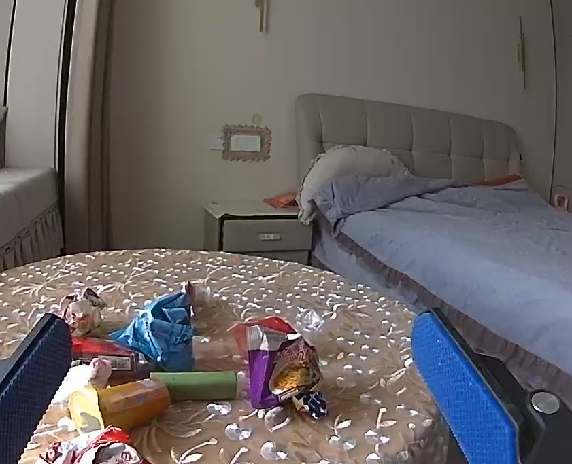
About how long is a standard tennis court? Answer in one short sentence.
A standard tennis court is about 23.8 metres long.

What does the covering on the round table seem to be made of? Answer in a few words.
Patterned fabric, by the look

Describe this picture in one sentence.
Crumpled wrappers and small colourful items lie on a round table with a patterned cover, between two blue-padded gripper fingers, with a bedroom behind.

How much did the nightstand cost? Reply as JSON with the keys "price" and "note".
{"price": null, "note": "The photo can't show what the nightstand cost."}

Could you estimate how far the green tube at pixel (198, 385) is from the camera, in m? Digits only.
0.40

